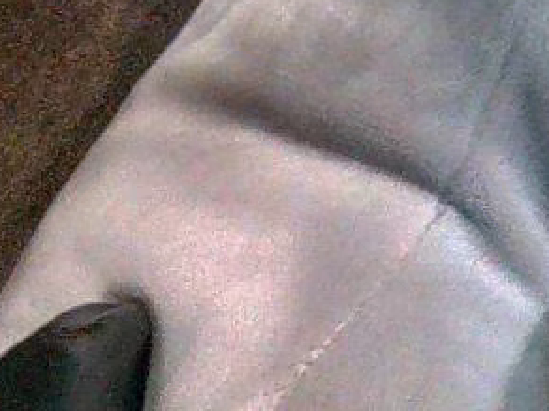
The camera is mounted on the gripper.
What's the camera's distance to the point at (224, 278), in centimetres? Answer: about 10.6cm
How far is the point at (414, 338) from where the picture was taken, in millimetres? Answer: about 100mm
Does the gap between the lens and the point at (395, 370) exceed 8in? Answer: nope
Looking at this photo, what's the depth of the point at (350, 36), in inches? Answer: about 4.3in
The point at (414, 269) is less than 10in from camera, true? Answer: yep
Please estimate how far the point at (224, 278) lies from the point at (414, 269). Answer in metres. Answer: about 0.026m
